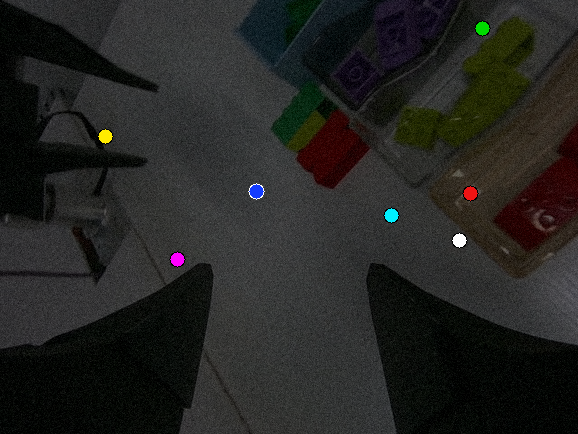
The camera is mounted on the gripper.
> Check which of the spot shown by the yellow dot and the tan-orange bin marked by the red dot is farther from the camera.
the spot shown by the yellow dot
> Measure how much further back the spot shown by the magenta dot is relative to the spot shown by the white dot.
18.9 centimetres
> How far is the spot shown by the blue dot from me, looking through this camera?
41.5 centimetres
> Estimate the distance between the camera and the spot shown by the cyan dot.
32.5 centimetres
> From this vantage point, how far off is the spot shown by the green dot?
29.3 centimetres
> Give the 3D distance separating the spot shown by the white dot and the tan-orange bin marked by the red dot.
3.9 centimetres
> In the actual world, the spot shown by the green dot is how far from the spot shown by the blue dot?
26.7 centimetres
